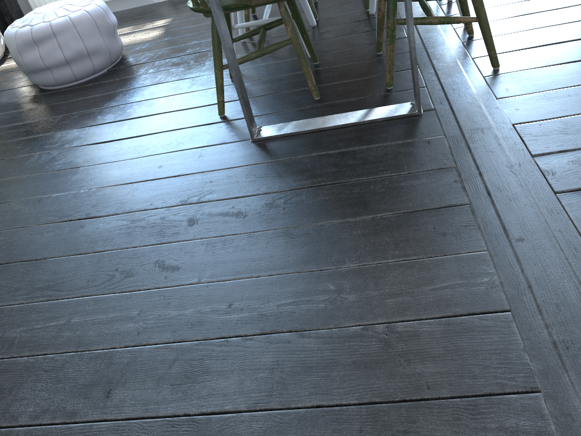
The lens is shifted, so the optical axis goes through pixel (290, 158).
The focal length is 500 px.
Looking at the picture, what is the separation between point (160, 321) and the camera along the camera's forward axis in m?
1.21

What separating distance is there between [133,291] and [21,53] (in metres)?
1.94

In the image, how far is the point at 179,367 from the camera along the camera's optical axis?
1.09m

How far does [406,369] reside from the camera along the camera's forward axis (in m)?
0.97

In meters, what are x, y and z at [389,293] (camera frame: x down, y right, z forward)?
(0.30, 0.22, 1.13)

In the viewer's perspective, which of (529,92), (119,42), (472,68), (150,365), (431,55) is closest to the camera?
(150,365)

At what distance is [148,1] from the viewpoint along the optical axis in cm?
403

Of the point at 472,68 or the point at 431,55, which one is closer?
the point at 472,68

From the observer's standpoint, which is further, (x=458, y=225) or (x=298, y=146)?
(x=298, y=146)

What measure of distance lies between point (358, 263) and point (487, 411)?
17.2 inches

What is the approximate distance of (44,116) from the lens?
251 cm

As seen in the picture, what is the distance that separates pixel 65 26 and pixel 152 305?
76.4 inches

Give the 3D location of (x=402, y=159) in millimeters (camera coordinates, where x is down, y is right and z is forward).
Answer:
(3, 345, 1540)

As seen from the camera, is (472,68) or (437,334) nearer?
(437,334)

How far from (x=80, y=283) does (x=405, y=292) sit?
0.89 m

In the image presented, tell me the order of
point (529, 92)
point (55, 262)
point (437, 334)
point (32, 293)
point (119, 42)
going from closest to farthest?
point (437, 334), point (32, 293), point (55, 262), point (529, 92), point (119, 42)

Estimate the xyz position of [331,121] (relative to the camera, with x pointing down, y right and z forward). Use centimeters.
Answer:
(-13, 15, 180)

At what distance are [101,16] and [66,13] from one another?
18cm

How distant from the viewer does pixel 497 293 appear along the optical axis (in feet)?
3.49

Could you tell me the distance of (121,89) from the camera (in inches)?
101

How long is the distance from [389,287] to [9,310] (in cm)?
102

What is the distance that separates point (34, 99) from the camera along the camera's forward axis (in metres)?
2.75

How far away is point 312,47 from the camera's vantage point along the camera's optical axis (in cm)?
224
